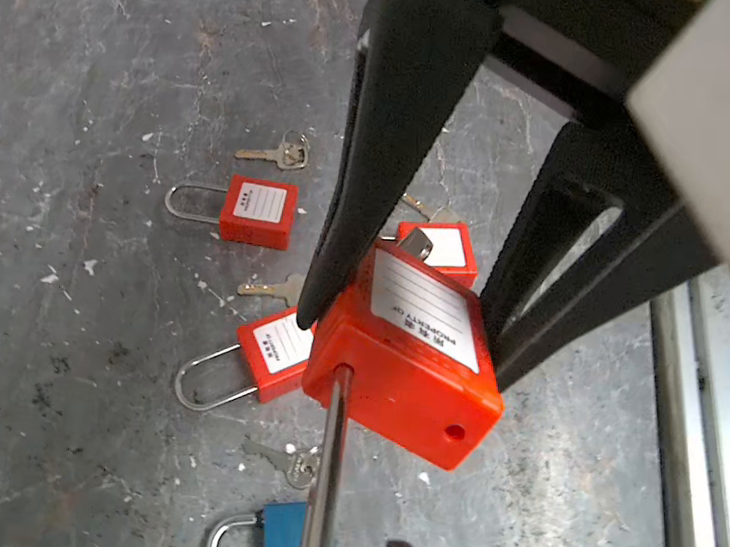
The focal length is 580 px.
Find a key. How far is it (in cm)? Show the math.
Pixel: (290, 155)
Endpoints: (237, 150), (308, 150)
Size in pixels = 308 − 237 = 71 px
True size ≈ 5.2 cm
Depth = focal length × true size ÷ size in pixels = 580 × 5.2 ÷ 71 = 42.5 cm
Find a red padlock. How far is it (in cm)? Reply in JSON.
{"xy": [450, 241], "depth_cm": 36.8}
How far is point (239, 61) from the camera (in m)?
0.485
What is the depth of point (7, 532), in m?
0.281
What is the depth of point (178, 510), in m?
0.291
